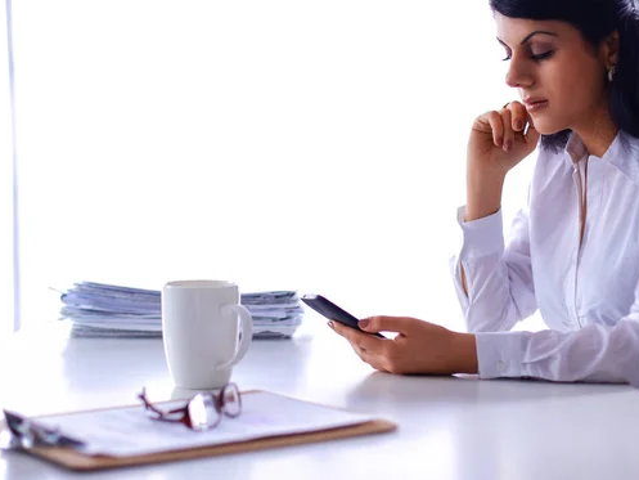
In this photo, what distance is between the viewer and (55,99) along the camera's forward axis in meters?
3.34

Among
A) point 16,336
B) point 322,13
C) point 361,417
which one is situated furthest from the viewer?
point 322,13

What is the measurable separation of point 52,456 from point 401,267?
8.67 ft

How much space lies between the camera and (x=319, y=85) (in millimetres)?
3369

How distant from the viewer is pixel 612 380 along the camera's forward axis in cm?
132

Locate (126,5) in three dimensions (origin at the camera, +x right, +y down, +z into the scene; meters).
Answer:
(-0.61, -0.73, 3.32)

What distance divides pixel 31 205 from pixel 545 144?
1.91m

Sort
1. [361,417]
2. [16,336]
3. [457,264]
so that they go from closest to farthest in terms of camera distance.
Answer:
[361,417]
[16,336]
[457,264]

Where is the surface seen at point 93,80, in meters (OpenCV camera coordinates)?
(-0.71, -0.50, 3.33)

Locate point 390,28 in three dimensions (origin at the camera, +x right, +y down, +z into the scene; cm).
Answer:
(23, -67, 338)

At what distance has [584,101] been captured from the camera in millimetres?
1823

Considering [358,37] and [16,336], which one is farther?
[358,37]

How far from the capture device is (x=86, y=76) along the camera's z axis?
3.32 meters

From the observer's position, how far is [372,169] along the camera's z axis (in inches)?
134

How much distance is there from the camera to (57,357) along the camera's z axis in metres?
1.47

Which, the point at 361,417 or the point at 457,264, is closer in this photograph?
the point at 361,417

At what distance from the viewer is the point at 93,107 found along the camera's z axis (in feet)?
11.0

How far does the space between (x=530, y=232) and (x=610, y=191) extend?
21 cm

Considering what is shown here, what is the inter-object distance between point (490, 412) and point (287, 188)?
2.35 meters

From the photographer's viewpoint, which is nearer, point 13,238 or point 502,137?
point 502,137

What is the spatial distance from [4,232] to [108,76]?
1.95 feet

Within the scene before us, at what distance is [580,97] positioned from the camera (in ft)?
5.95

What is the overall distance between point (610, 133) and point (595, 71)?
0.39ft
